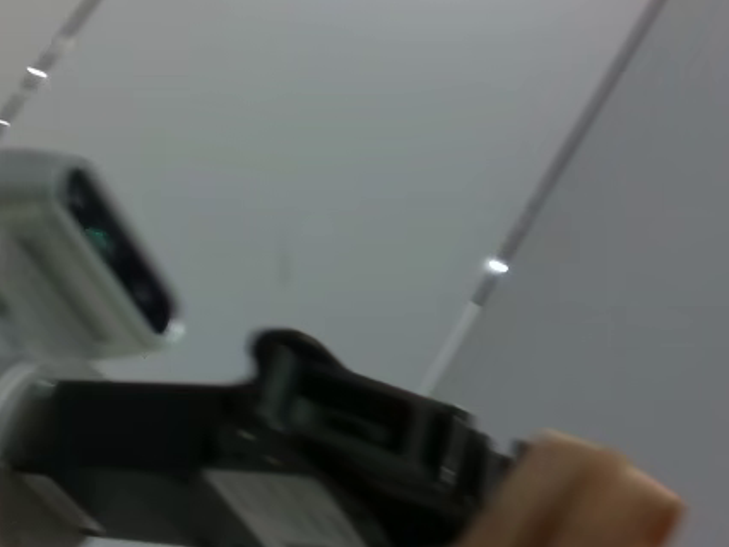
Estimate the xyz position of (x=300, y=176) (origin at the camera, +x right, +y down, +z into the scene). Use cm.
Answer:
(-5.3, -8.0, 85.2)

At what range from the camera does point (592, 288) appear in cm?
87.6

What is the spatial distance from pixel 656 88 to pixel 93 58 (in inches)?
20.27

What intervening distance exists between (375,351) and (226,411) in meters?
0.617

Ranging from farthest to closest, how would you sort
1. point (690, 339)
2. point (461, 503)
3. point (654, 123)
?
point (654, 123) → point (690, 339) → point (461, 503)

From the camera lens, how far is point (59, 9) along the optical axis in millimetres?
739

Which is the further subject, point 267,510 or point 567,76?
point 567,76

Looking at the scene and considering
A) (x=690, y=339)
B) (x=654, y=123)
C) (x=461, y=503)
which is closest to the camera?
(x=461, y=503)

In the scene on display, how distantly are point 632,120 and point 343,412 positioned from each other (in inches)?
29.67

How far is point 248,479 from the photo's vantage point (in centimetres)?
28.6

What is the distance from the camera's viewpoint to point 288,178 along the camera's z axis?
0.847m

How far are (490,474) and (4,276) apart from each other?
0.671 feet

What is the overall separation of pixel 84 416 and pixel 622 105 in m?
0.777

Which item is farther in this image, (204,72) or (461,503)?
(204,72)

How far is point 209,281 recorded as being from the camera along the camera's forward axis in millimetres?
816

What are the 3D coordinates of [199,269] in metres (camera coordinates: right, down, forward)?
(-0.130, -0.003, 0.810)

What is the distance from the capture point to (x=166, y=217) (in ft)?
2.601

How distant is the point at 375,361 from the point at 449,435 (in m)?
0.621

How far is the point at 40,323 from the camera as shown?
0.403m

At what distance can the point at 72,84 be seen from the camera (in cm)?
74.8

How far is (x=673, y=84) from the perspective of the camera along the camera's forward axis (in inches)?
37.87

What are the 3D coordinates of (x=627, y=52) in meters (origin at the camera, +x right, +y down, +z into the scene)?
(0.251, -0.213, 1.014)

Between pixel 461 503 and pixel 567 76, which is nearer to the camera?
pixel 461 503
